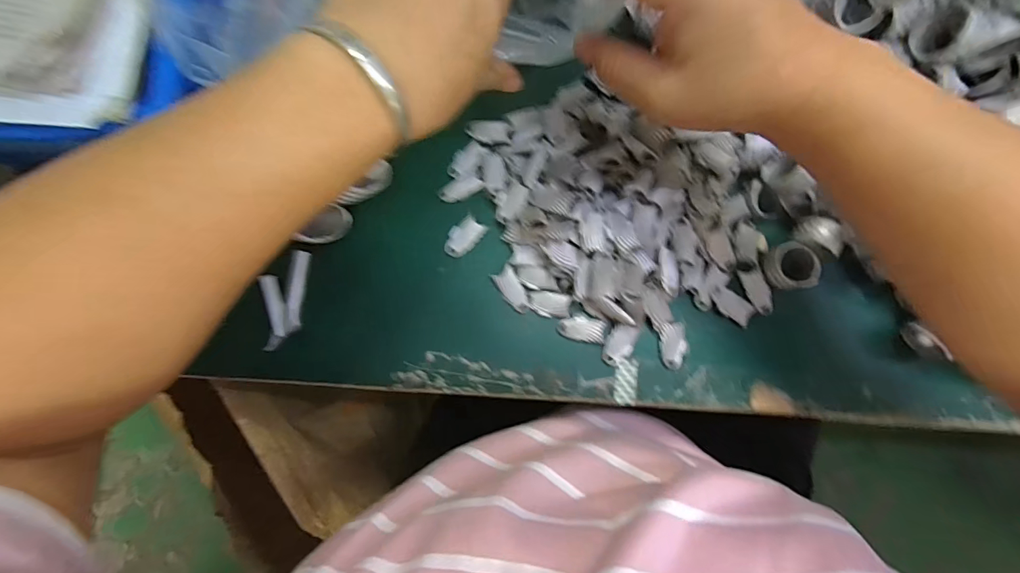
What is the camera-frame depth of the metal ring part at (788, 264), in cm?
28.0
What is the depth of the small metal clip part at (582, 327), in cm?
27.9
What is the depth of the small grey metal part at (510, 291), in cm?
28.1
